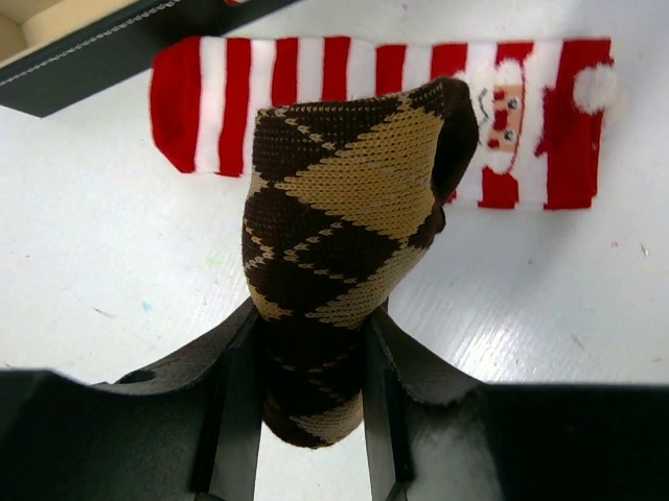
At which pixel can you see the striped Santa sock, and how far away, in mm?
[315, 73], 227 mm

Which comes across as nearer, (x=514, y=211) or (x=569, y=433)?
(x=569, y=433)

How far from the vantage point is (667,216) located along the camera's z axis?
8.28 inches

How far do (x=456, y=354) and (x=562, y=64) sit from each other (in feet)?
0.533

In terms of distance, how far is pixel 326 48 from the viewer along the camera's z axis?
8.89 inches

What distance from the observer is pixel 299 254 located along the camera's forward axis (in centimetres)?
10.6

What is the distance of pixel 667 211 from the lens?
210 mm

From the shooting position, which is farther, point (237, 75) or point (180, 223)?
point (180, 223)

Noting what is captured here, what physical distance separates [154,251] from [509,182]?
21.7 cm

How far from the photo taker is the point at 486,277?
228 millimetres

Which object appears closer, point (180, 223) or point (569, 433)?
point (569, 433)

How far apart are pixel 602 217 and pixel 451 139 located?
145 mm

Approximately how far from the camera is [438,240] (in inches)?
9.11

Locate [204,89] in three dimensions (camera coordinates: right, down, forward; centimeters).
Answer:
(-7.6, -9.7, 24.1)

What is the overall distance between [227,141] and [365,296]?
16.6cm

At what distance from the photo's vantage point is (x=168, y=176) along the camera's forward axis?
0.850ft

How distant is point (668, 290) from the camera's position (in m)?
0.212

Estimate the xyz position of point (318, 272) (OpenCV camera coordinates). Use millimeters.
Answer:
(-4, 5, 107)

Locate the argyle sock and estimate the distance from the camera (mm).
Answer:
(350, 209), 101 mm
